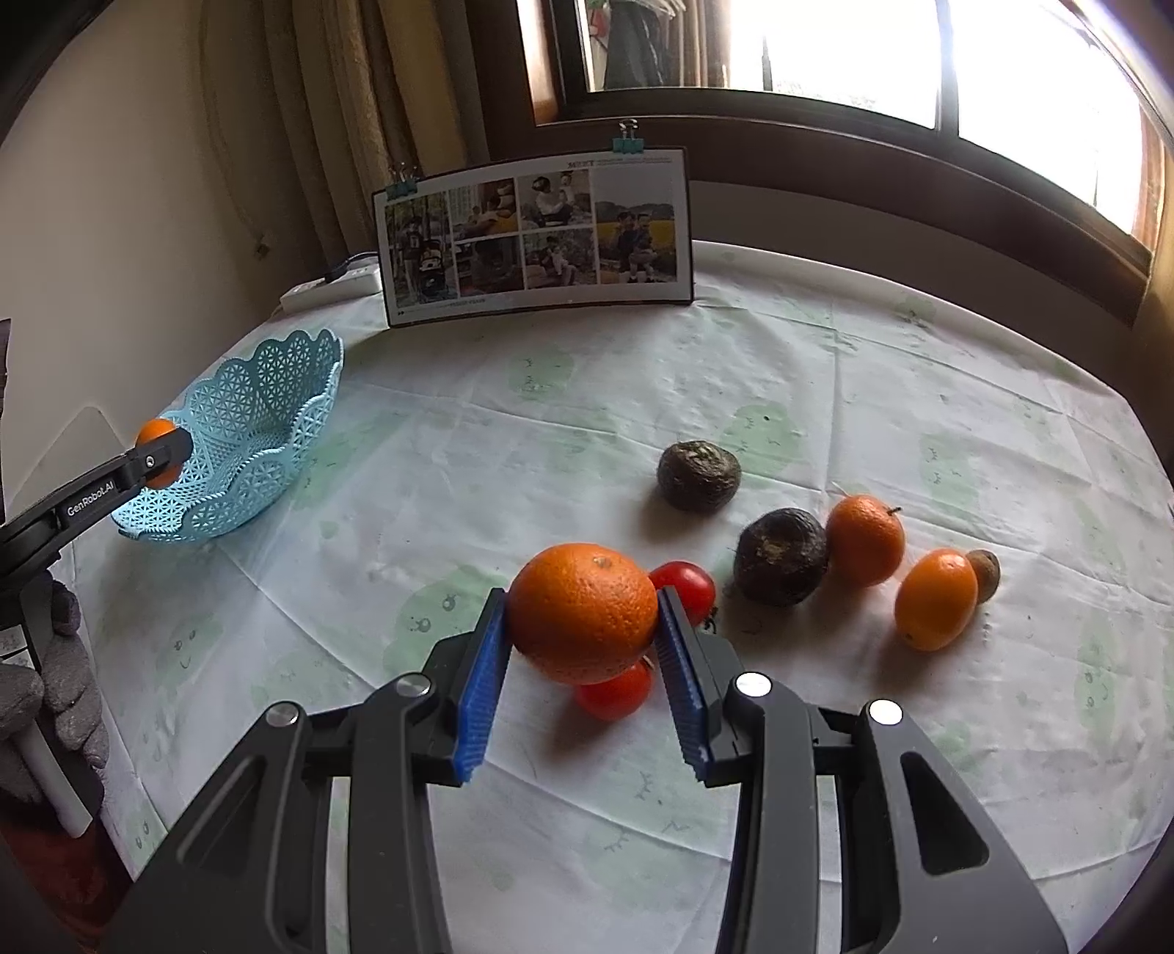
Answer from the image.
(1) If a sensor reports each object's distance from the lens in meters, which reading would be lower, the white power strip or the orange @ [580, 607]?
Solution: the orange
(2) Suppose the white power strip was accidentally set down in the orange @ [580, 607]'s spot. To return it, should it go left or right in this view?
Solution: left
(3) If they were matching objects, which would take up more pixels in this wrist-camera shot, the white power strip or the orange @ [580, 607]?
Solution: the orange
(4) Which side of the orange @ [580, 607] would I tap, left or right as seen in the image, to move it farther from the white power strip?
Solution: left
(5) Suppose the left side of the image were blacked out. Would the part of the light blue lattice basket @ [254, 419] be hidden?
Solution: yes
(6) If this photo were rotated 180 degrees, which would then sit nearer the bottom edge, the white power strip or the orange @ [580, 607]?
Solution: the white power strip
